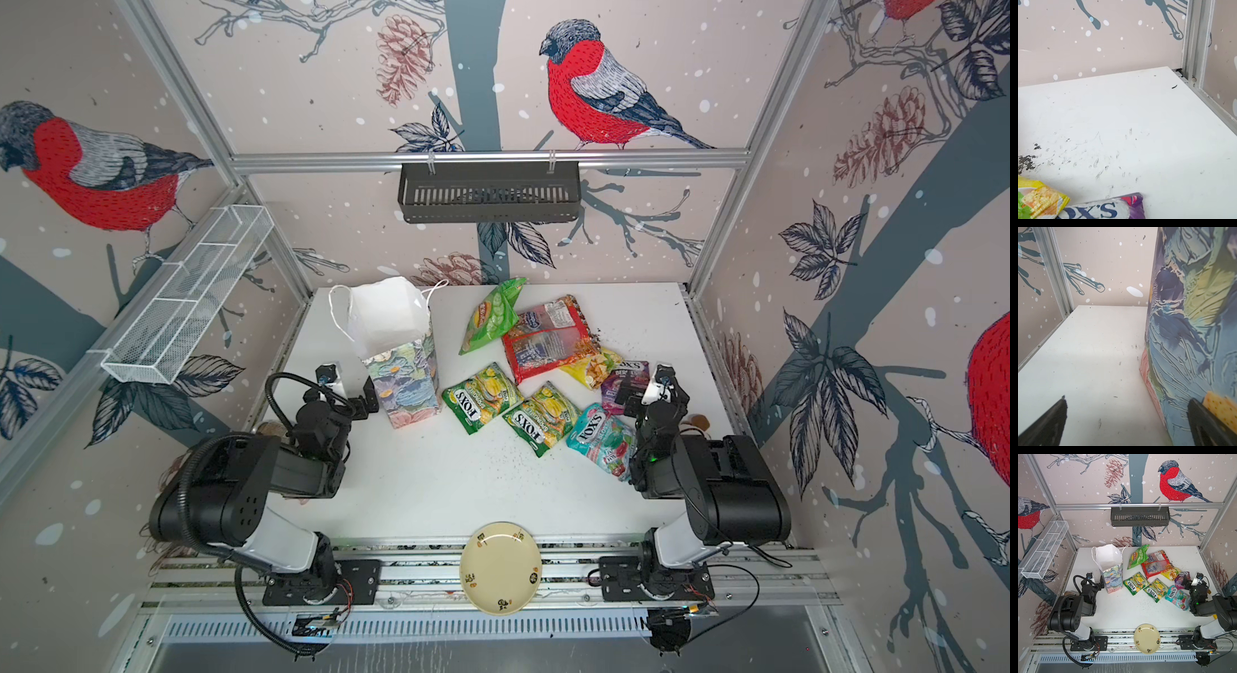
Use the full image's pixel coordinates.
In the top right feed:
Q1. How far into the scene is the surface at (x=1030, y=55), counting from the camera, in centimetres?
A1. 46 centimetres

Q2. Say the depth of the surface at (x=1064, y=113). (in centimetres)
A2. 38 centimetres

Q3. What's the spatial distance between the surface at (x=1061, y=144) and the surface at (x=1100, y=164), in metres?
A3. 0.07 metres

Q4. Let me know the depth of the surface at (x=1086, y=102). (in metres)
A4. 0.41 metres

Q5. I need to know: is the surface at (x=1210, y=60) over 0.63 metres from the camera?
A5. no

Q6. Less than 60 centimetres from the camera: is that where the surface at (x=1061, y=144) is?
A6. yes

